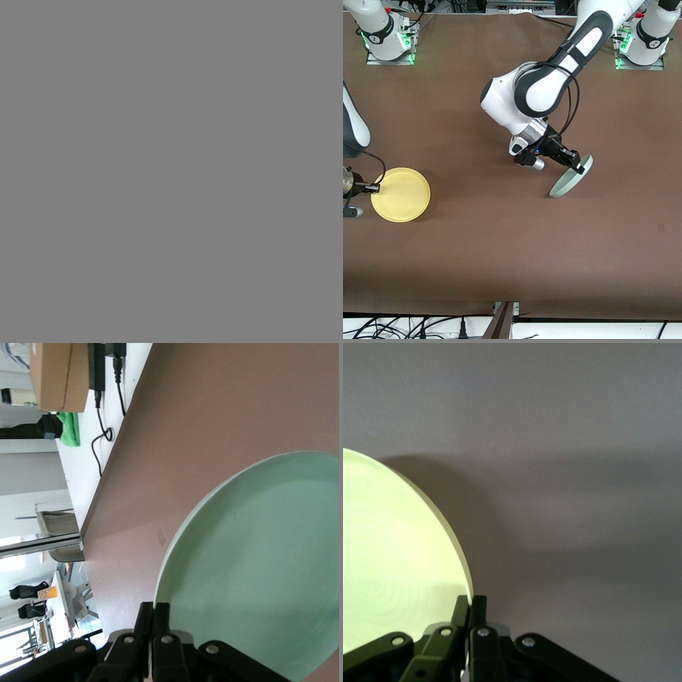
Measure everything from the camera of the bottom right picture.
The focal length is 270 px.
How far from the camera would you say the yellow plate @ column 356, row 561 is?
19.6 cm, roughly.
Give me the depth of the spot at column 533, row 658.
It's about 10.2 cm away.
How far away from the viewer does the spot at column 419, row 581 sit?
18.5 cm or so.
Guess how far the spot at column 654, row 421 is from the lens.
22.3 cm or so.
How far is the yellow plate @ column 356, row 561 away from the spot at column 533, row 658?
15.8 cm
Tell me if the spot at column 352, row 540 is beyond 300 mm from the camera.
No
